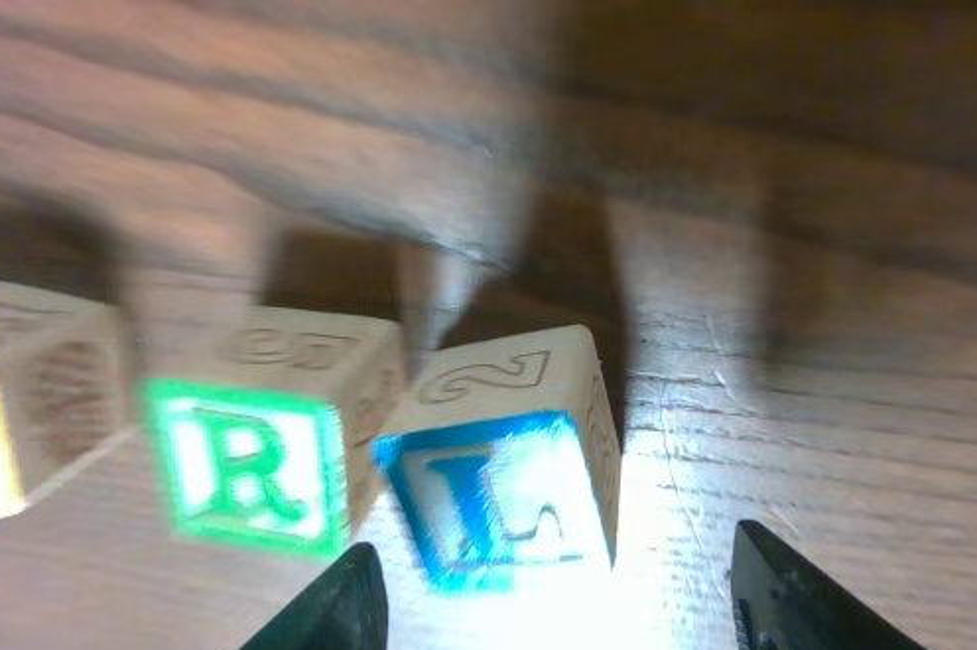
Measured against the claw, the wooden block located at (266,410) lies left.
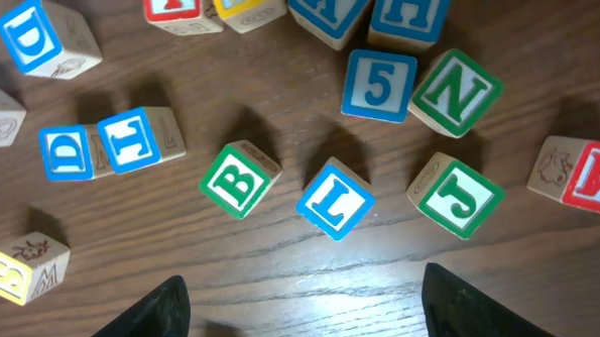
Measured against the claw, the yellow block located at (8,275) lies left.
